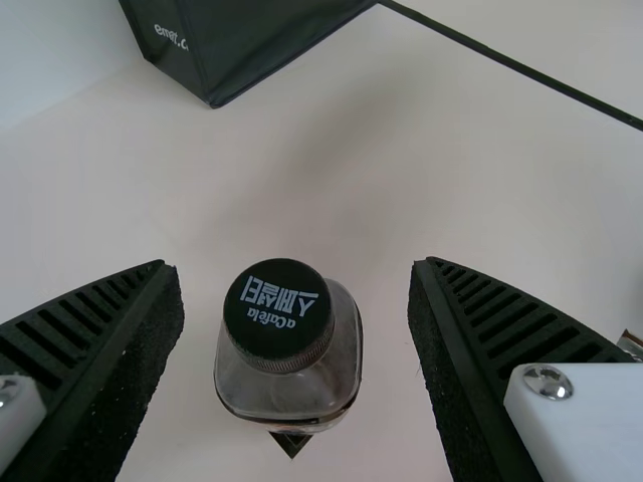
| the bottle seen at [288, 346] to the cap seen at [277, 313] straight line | 1.2 cm |
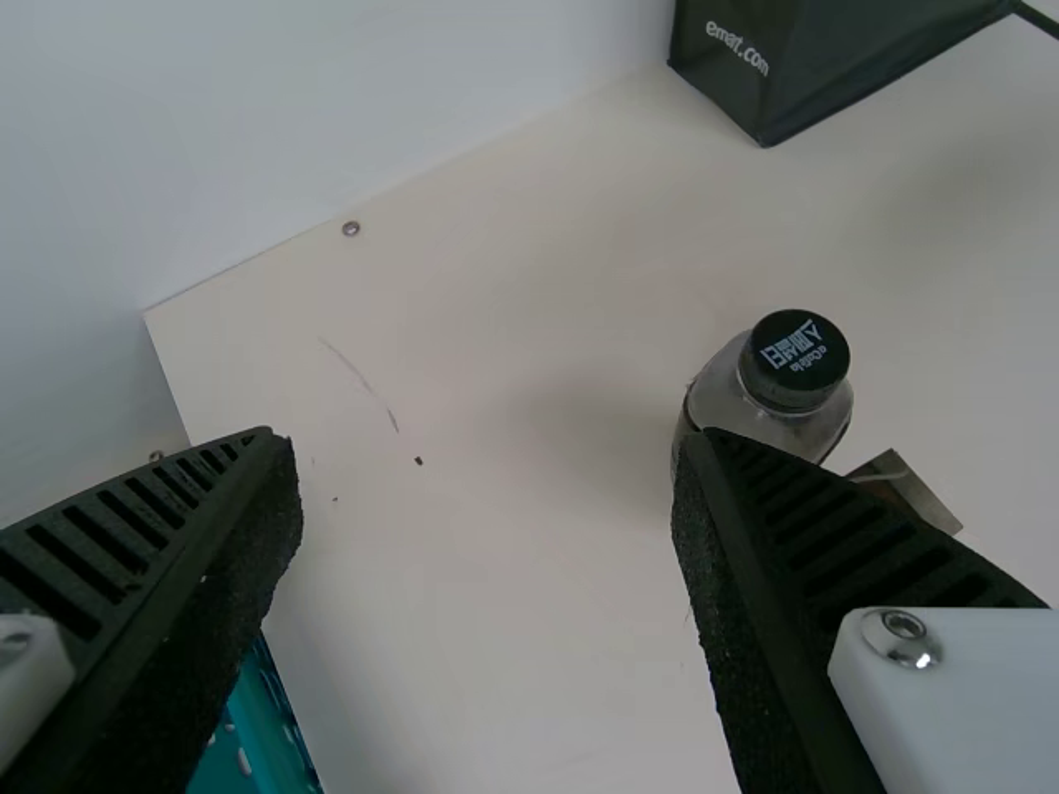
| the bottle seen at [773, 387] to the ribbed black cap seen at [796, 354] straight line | 1.6 cm |
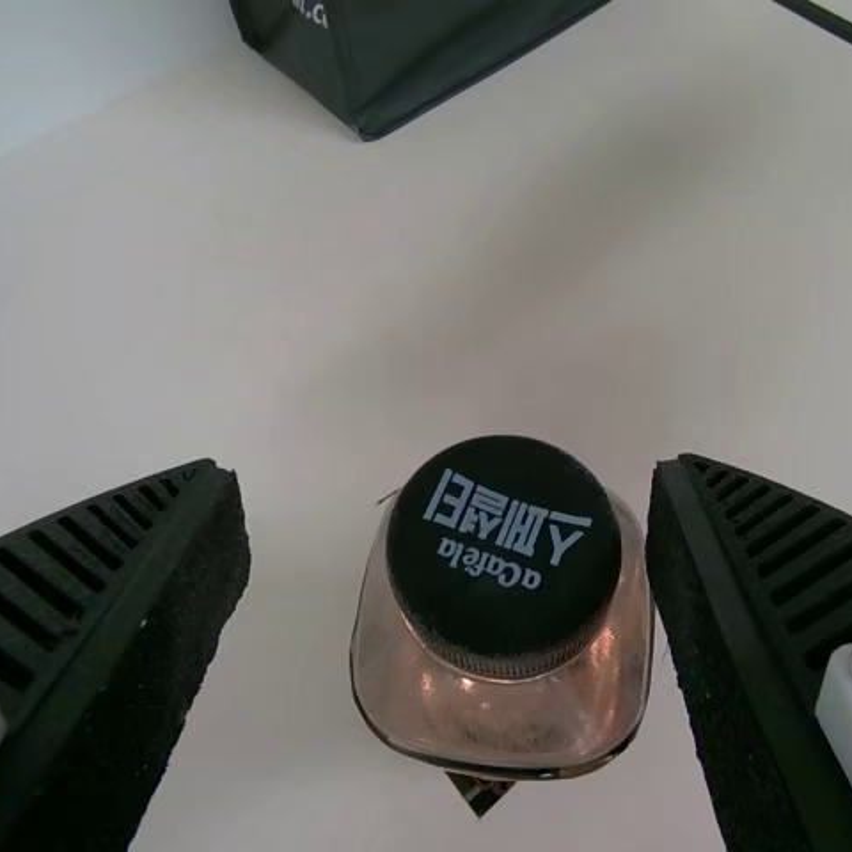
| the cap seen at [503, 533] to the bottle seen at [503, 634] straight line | 1.6 cm |
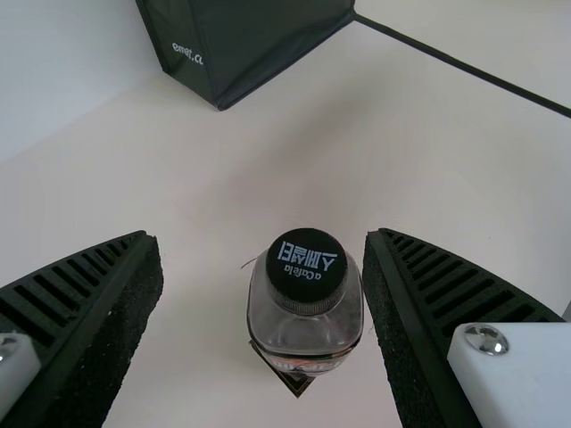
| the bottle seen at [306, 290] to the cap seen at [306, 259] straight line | 1.5 cm |
